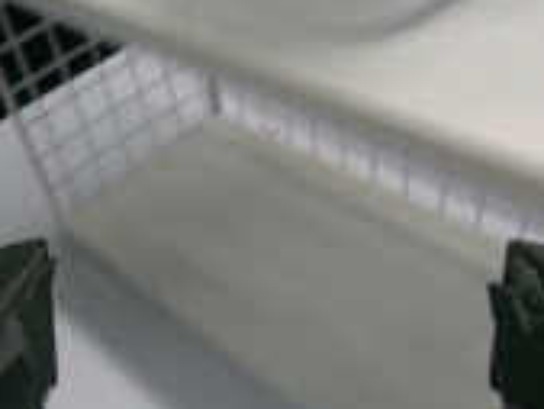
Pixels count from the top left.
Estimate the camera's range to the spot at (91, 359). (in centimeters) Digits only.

40.0

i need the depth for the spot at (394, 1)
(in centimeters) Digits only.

24.7

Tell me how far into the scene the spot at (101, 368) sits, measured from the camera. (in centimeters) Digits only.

39.4

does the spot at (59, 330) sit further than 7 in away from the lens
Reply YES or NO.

YES

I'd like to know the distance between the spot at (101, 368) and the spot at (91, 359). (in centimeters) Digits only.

1.0

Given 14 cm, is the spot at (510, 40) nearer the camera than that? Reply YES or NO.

NO

